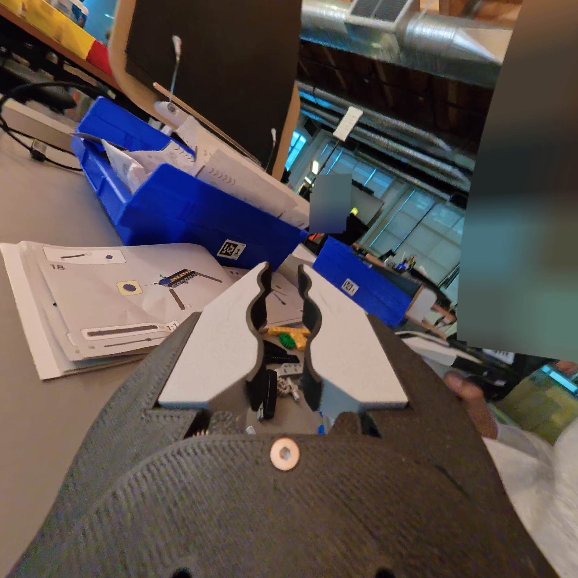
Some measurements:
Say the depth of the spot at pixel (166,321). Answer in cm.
Approximately 20.1 centimetres

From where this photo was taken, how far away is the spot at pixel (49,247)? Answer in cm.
Approximately 19.7 centimetres

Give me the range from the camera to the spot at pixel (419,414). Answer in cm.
Approximately 6.2 centimetres

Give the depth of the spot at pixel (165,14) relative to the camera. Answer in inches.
Approximately 13.0 inches

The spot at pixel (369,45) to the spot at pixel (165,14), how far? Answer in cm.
Approximately 363.9 centimetres

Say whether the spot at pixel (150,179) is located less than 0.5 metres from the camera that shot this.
Yes

